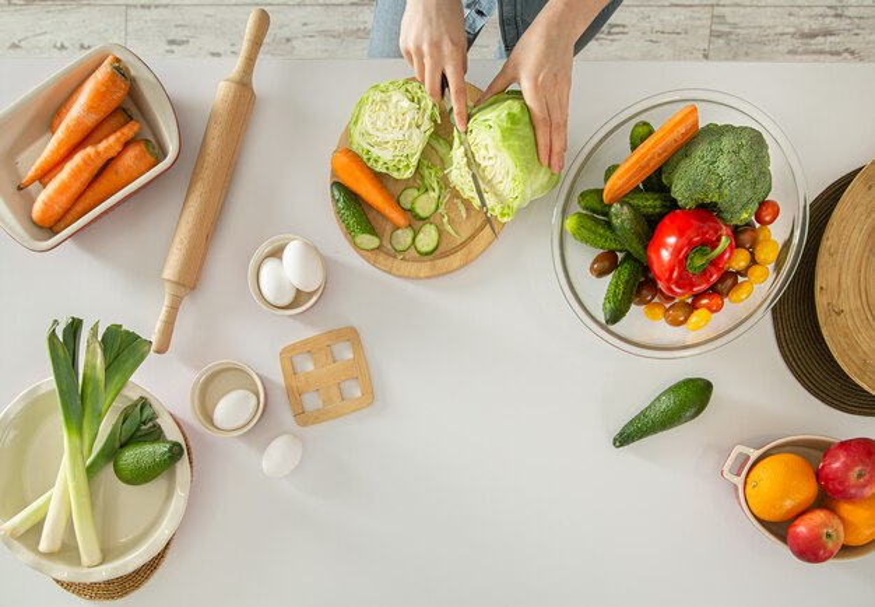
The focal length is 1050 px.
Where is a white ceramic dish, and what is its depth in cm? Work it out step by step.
Position in the image: (782, 446)
Edge pixels: (742, 445), (854, 558)
Size in the image = √((854 − 742)² + (558 − 445)²) = 159 px
Actual size ≈ 18.6 cm
Distance from the camera = focal length × actual size ÷ size in the image = 1050 × 18.6 ÷ 159 = 122.8 cm
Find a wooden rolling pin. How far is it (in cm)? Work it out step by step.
Position in the image: (208, 182)
Edge pixels: (158, 353), (262, 11)
Size in the image = √((262 − 158)² + (353 − 11)²) = 357 px
Actual size ≈ 42.3 cm
Distance from the camera = focal length × actual size ÷ size in the image = 1050 × 42.3 ÷ 357 = 124.4 cm
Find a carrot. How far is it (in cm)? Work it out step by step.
Position in the image: (83, 116)
Edge pixels: (21, 189), (123, 65)
Size in the image = √((123 − 21)² + (189 − 65)²) = 161 px
Actual size ≈ 18.5 cm
Distance from the camera = focal length × actual size ÷ size in the image = 1050 × 18.5 ÷ 161 = 120.7 cm
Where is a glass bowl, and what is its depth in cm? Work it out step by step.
Position in the image: (617, 151)
Edge pixels: (600, 336), (756, 109)
Size in the image = √((756 − 600)² + (336 − 109)²) = 275 px
Actual size ≈ 31.9 cm
Distance from the camera = focal length × actual size ÷ size in the image = 1050 × 31.9 ÷ 275 = 121.8 cm
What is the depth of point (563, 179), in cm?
124.4
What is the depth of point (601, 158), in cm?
124.1
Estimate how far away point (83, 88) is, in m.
1.212
